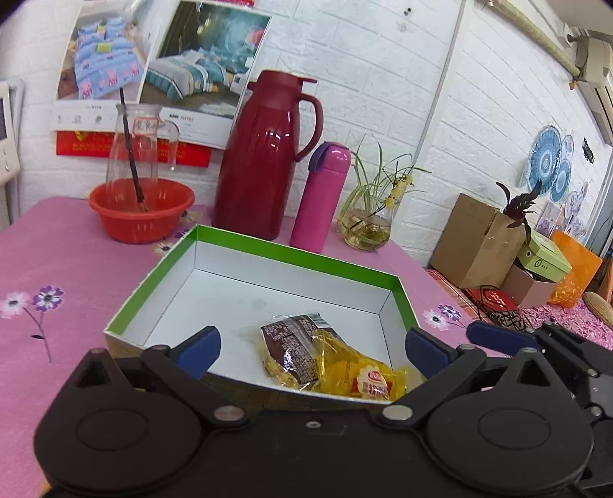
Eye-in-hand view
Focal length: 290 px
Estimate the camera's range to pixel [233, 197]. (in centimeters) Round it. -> 47 centimeters or so.
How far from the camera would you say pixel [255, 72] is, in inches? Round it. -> Close to 17 inches.
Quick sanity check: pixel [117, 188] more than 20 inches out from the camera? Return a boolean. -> false
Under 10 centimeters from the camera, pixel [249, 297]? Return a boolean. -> false
